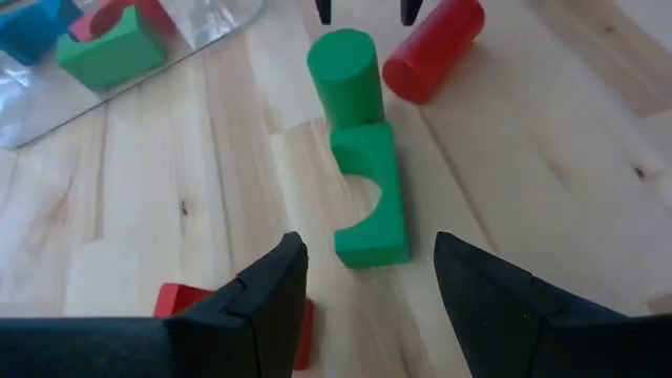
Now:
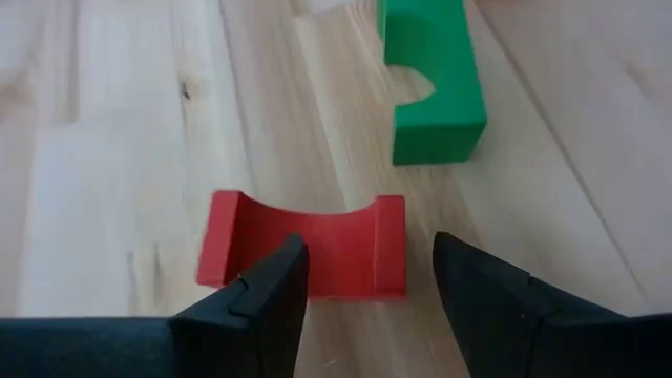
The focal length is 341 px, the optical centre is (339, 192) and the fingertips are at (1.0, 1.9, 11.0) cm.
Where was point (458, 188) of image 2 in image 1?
[401, 285]
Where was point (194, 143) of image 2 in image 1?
[189, 253]
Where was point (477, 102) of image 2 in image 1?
[400, 227]
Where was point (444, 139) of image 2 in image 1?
[379, 253]
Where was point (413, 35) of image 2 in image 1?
[357, 159]
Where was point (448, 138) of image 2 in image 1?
[382, 252]
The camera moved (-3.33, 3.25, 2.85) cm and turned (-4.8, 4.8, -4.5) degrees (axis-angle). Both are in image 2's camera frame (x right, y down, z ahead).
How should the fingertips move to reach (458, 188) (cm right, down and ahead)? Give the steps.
In image 1: (401, 285)
Lens distortion: small
Without the rotation = (401, 285) rotated by (4.8, -4.8, 4.5) degrees = (365, 257)
Parallax in x = 365 - 458 = -93 px
Pixels from centre = 365 - 339 = 26 px
Depth = (focal length * move right - pixels from centre * move ahead) / parallax = (341 * (-3.33) - 26 * 2.85) / (-93) = (-1135.53 - 74.1) / (-93) = -1209.63 / (-93) = 13.0 cm
Right of the camera = (x - centre x) * depth / focal length = (458 - 339) * 13.0 / 341 = 4.5 cm
Down from the camera = (y - centre y) * depth / focal length = (188 - 192) * 13.0 / 341 = -0.2 cm
Offset = (right, down, depth) - fingertips = (4.5, -0.2, 13.0) - (1.0, 1.9, 11.0) = (3.5, -2.1, 2.0) cm
Between the fingers? no
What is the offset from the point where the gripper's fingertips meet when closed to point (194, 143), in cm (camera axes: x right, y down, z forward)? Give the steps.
In image 1: (189, 253)
Lens distortion: small
Without the rotation = (189, 253) rotated by (4.8, -4.8, 4.5) degrees = (152, 212)
Parallax in y = 212 - 143 = 69 px
Pixels from centre = 212 - 192 = 20 px
Depth = (focal length * move down - pixels from centre * move ahead) / parallax = (341 * 3.25 - 20 * 2.85) / 69 = (1108.25 - 57) / 69 = 1051.25 / 69 = 15.2 cm
Right of the camera = (x - centre x) * depth / focal length = (194 - 339) * 15.2 / 341 = -6.5 cm
Down from the camera = (y - centre y) * depth / focal length = (143 - 192) * 15.2 / 341 = -2.2 cm
Offset = (right, down, depth) - fingertips = (-6.5, -2.2, 15.2) - (1.0, 1.9, 11.0) = (-7.5, -4.1, 4.2) cm
Between the fingers? no
